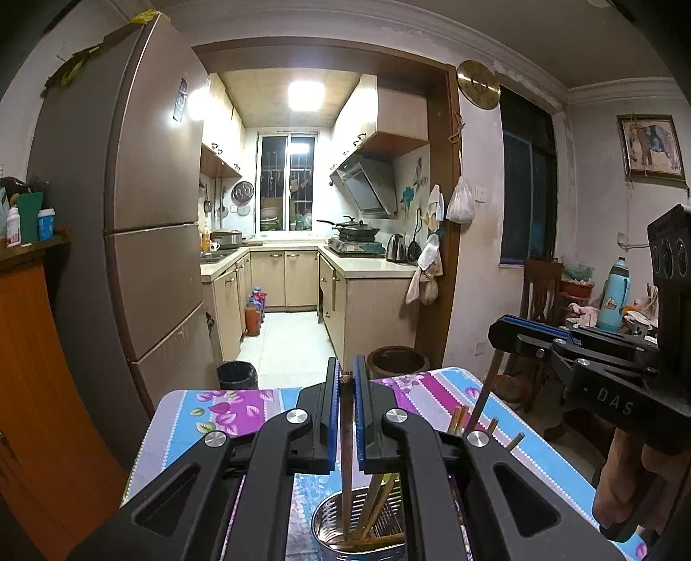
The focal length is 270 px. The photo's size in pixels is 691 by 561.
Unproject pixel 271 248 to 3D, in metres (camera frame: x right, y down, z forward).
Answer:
(-0.804, -0.510, 2.847)

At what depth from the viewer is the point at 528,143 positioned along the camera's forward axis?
1.402m

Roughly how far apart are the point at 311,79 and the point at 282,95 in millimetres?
427

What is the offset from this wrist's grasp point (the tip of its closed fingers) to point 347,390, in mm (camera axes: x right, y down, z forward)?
(1, 7, -19)

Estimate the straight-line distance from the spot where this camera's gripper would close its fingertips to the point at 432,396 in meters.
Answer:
0.512

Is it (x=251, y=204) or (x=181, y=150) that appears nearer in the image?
(x=181, y=150)

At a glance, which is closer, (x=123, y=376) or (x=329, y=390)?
(x=329, y=390)

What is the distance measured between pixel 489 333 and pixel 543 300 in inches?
78.20

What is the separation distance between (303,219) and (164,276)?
9.300ft

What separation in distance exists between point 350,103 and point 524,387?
2.669 metres

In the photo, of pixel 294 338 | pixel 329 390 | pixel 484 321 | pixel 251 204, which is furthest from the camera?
pixel 251 204

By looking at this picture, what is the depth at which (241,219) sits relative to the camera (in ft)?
10.059

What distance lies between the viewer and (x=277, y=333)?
8.399 feet

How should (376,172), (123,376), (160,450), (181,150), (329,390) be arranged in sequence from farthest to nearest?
1. (376,172)
2. (181,150)
3. (123,376)
4. (160,450)
5. (329,390)

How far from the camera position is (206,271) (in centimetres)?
153.1

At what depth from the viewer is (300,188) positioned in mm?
3277

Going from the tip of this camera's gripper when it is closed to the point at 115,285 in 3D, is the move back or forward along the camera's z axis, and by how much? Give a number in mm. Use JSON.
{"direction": "forward", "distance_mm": 354}

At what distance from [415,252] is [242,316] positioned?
1.598m

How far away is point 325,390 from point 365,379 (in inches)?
0.64

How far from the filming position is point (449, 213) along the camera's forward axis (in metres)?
1.266

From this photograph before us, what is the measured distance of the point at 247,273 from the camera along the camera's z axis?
2619 mm

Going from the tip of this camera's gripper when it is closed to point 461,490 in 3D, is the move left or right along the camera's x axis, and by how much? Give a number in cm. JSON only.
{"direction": "right", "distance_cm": 3.4}

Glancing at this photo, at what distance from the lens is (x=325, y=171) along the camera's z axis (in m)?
3.181

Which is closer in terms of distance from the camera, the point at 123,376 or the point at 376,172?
the point at 123,376

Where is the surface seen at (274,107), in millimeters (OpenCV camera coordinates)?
(-734, -1972, 2230)

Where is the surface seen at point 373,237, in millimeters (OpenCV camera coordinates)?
(240, -470, 2182)

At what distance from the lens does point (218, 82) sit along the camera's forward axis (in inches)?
55.28
